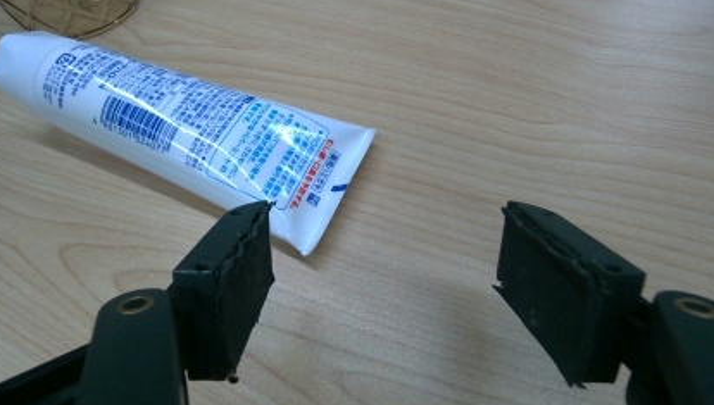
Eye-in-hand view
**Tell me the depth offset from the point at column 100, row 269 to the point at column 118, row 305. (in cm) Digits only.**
-7.4

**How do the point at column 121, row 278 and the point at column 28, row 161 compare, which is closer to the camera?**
point at column 121, row 278

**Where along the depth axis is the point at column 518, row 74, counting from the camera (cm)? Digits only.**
18.3

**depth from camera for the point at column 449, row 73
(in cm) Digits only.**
18.6

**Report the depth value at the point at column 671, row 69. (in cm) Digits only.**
18.1

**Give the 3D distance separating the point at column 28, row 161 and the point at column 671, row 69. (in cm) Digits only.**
30.5

